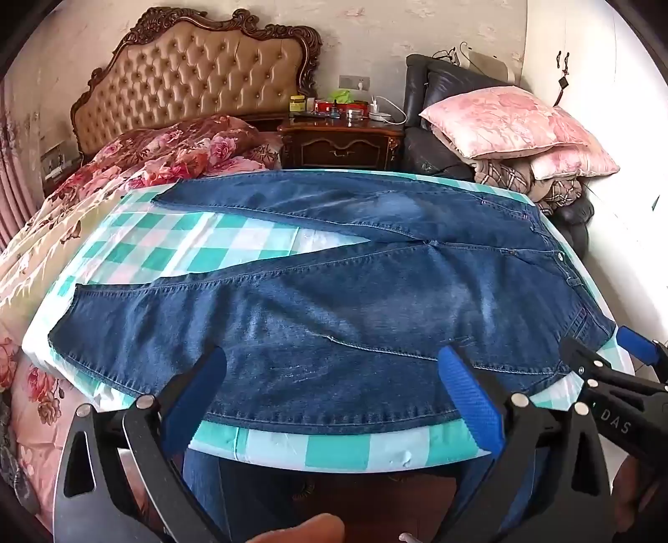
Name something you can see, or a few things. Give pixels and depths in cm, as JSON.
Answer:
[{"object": "dark wooden nightstand", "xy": [342, 142], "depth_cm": 105.9}, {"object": "teal checked cloth", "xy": [175, 246], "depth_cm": 39.4}]

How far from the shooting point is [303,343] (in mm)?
259

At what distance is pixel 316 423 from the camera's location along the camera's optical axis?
201mm

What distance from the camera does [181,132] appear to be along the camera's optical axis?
103.2cm

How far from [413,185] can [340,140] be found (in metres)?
0.696

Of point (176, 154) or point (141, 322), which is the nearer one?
point (141, 322)

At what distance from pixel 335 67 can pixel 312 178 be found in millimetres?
1144

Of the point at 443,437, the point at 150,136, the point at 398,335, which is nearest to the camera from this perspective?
the point at 443,437

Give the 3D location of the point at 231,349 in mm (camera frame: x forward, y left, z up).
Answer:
(252, 108, -79)

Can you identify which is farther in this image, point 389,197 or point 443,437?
point 389,197

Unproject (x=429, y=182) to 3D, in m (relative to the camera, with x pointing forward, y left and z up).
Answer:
(0.528, -0.219, 0.209)

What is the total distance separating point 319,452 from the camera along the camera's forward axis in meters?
0.188

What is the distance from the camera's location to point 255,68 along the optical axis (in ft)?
3.449

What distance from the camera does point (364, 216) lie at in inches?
16.53

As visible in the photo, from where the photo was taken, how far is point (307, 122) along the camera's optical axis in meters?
1.065

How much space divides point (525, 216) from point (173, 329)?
26.45 inches

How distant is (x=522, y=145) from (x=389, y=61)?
3.173ft

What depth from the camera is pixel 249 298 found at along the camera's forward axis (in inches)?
11.88
